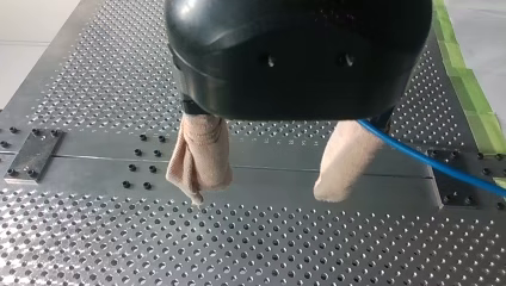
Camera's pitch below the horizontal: 50°
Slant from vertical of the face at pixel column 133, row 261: 90°
